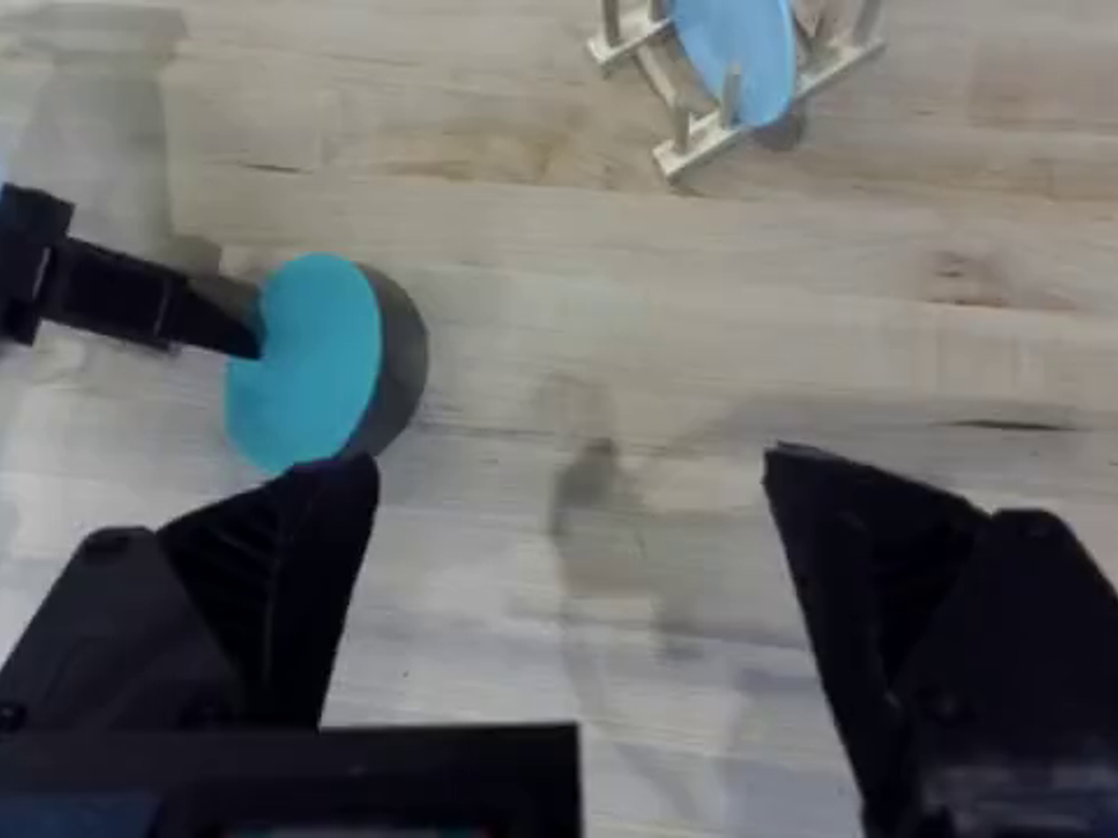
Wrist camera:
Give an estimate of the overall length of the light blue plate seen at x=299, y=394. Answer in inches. Roughly 4.5 inches.
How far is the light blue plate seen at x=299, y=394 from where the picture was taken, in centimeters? Its depth is about 43.4 centimeters.
